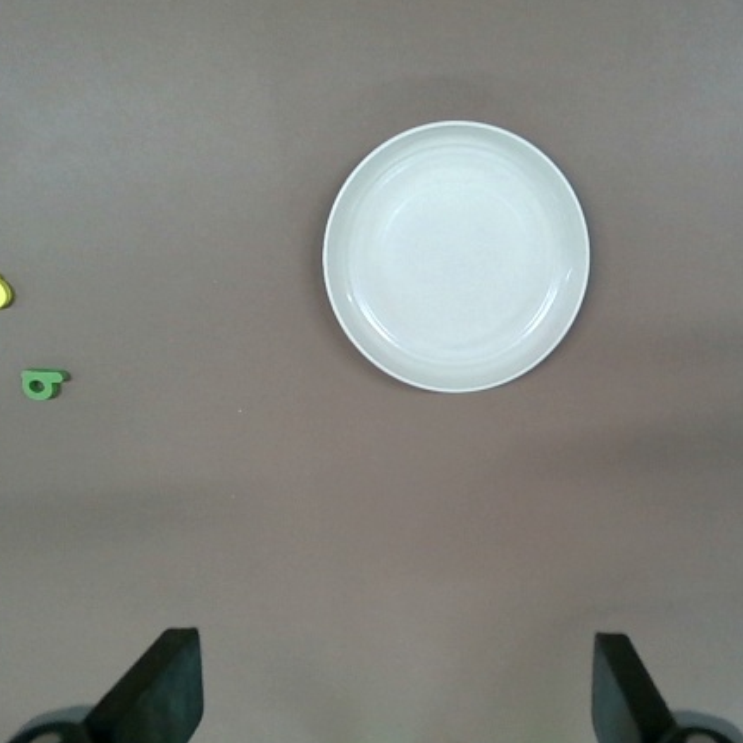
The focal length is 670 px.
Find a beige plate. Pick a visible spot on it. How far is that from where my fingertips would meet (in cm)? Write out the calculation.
Where the fingertips would meet: at (403, 648), depth ≈ 16.4 cm
Beige plate: at (455, 255), depth ≈ 51.1 cm
Ahead = object depth - fingertip depth = 51.1 - 16.4 = 34.7 cm
Right of the fingertips ≈ 1.7 cm
Down from the fingertips ≈ -17.5 cm
Distance = sqrt(ahead^2 + right^2 + down^2) = sqrt(34.7^2 + 1.7^2 + (-17.5)^2) = 38.9 cm
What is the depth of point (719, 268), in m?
0.53
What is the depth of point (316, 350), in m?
0.53
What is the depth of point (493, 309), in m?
0.52
